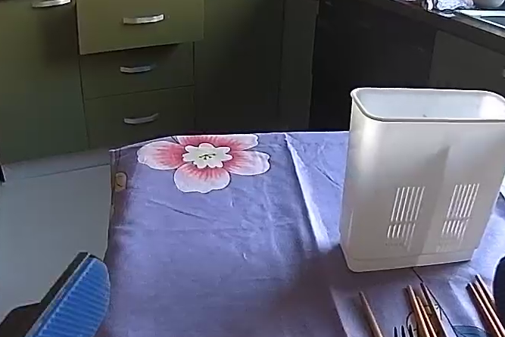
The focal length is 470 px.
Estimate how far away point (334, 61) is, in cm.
170.7
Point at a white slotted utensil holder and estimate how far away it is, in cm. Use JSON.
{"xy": [428, 182], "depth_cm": 37.4}
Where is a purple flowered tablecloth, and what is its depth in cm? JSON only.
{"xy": [229, 313], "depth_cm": 35.8}
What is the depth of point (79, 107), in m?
1.720
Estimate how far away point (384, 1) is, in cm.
138.0
